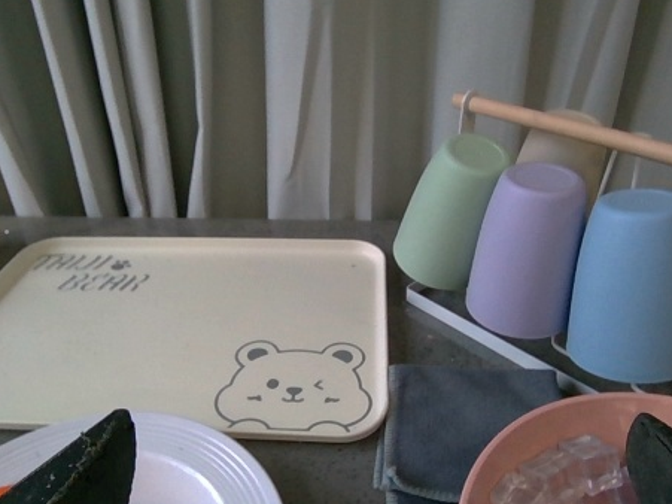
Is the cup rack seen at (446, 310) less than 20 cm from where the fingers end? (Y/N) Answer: N
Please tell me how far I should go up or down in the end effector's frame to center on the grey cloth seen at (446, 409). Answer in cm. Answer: down by 20.2 cm
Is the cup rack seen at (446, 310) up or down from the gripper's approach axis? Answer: down
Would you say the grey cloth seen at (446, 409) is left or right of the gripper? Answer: right
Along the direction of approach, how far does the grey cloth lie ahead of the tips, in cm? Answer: 23.9 cm
